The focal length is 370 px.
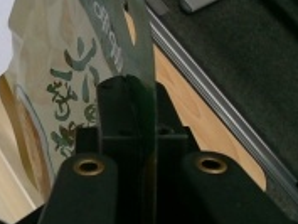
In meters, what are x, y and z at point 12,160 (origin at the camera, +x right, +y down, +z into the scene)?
(-0.106, 0.038, 0.276)

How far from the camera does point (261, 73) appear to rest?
1.53 meters

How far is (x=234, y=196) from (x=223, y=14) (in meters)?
1.60

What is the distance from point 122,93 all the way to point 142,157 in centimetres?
2.2

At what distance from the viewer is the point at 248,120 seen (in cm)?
139.7

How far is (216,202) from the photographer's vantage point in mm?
64

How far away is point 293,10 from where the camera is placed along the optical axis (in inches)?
70.73

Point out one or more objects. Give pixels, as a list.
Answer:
- pouch [78,39]

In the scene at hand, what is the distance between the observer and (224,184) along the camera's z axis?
0.225ft

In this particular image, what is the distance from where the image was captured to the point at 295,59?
64.92 inches

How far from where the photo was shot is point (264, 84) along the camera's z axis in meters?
1.51

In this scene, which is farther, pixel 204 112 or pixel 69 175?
pixel 204 112

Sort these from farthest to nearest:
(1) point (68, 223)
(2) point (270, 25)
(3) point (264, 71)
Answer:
(2) point (270, 25) > (3) point (264, 71) > (1) point (68, 223)

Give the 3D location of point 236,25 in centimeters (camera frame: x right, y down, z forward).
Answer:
(36.1, -36.3, 157.5)

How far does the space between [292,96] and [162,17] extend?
606 millimetres

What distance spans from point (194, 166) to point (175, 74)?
38.3cm

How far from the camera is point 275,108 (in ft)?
4.85

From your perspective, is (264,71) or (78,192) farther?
(264,71)
